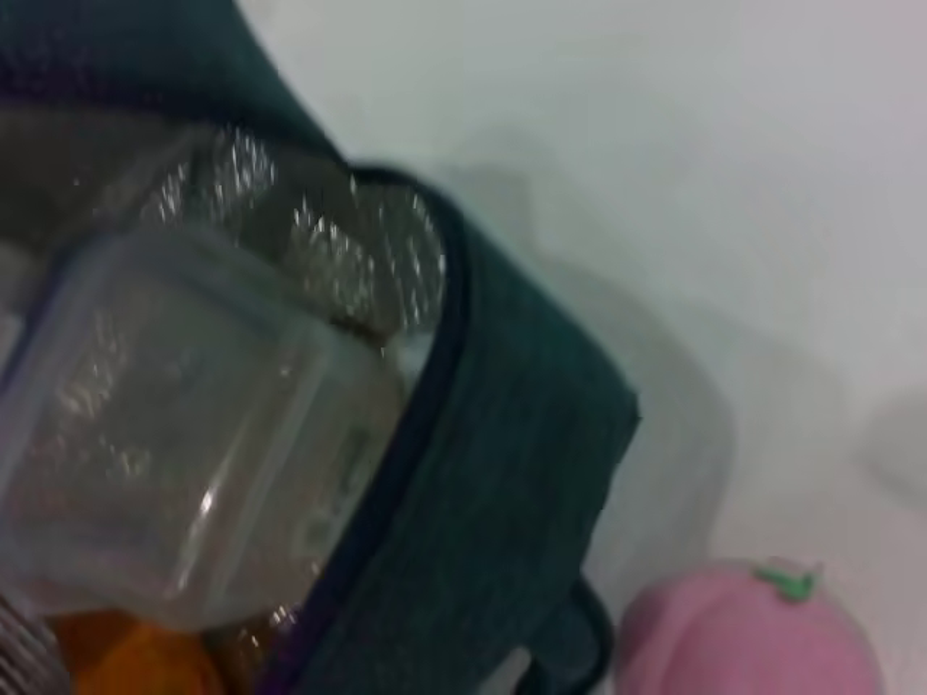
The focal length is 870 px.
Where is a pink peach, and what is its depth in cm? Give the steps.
Location: (746, 637)
Edge pixels: (619, 626), (861, 626)
Size in the image = 861 − 619 = 242 px
Physical size ≈ 6.1 cm
Distance from the camera = focal length × physical size / size in the image = 870 × 6.1 / 242 = 21.9 cm
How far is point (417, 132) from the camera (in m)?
0.365
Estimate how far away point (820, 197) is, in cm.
30.0
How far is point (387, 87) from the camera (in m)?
0.382
